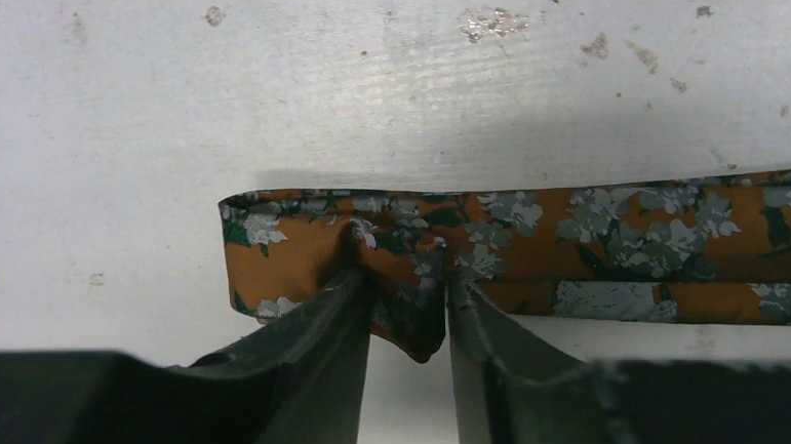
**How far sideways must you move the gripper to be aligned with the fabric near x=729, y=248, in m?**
0.102 meters right.

